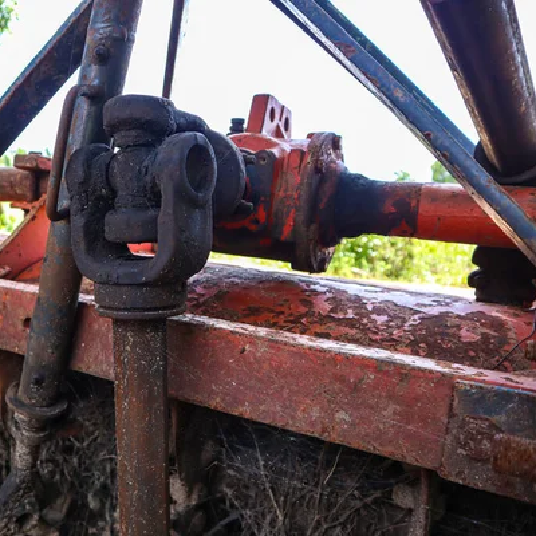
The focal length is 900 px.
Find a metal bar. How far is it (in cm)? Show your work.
Location: (141, 426)
Edge pixels: (138, 322), (144, 533)
Size in pixels = sqrt((144 - 138)^2 + (533 - 322)^2) = 211 px
Actual size ≈ 16.7 cm
Depth = focal length * actual size / size in pixels = 900 * 16.7 / 211 = 71.2 cm
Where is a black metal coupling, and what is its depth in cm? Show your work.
Location: (149, 205)
Edge pixels: (122, 318), (170, 103)
Size in pixels = sqrt((170 - 122)^2 + (318 - 103)^2) = 220 px
Actual size ≈ 16.5 cm
Depth = focal length * actual size / size in pixels = 900 * 16.5 / 220 = 67.5 cm
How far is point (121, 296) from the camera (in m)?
0.682
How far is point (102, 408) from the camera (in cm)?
91.5
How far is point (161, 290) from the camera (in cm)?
67.9
